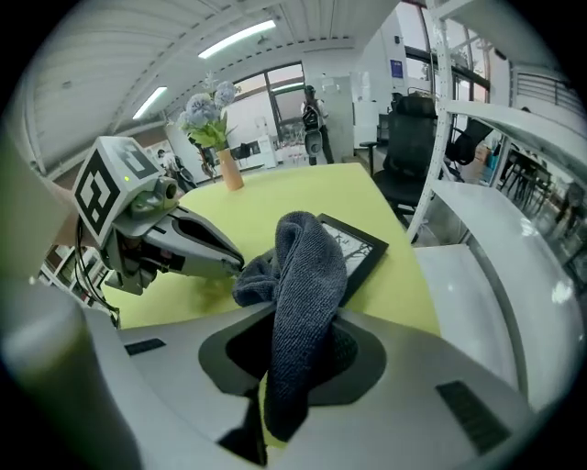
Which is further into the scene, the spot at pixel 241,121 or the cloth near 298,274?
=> The spot at pixel 241,121
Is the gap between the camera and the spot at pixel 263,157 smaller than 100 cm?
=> No
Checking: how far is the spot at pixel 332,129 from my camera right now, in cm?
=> 252.3 cm
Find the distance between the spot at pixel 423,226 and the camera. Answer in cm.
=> 108.7 cm
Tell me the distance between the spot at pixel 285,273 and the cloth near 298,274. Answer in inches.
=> 0.4 in
